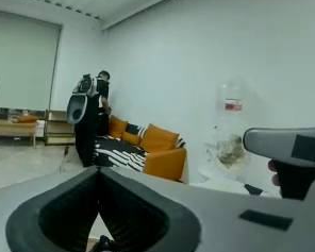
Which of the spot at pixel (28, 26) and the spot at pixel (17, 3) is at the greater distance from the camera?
The spot at pixel (28, 26).

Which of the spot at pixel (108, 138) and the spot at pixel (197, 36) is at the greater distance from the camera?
The spot at pixel (108, 138).

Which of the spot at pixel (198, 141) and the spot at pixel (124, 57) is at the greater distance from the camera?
The spot at pixel (124, 57).

